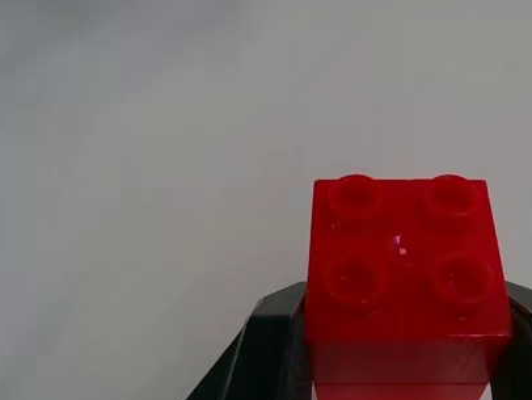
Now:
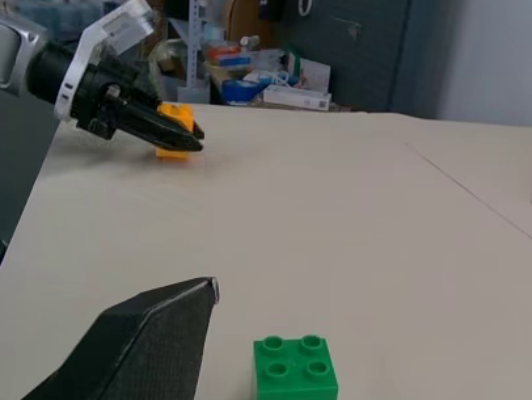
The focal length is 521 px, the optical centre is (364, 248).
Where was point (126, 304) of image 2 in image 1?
on the gripper
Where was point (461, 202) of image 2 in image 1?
out of view
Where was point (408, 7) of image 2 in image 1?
out of view
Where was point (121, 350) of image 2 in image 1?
on the gripper
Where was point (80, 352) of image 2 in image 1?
on the gripper
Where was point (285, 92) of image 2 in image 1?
out of view
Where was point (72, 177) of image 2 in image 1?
out of view
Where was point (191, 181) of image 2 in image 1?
out of view
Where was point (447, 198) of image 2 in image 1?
out of view
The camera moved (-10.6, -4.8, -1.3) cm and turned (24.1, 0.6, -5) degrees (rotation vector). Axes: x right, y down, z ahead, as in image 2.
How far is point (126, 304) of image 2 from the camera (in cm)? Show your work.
Match in image 1: it moves with the camera, so can't triangulate
Depth ≈ 7.6 cm
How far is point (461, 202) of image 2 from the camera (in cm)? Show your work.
Match in image 1: out of view, so can't triangulate
Depth ≈ 51.1 cm
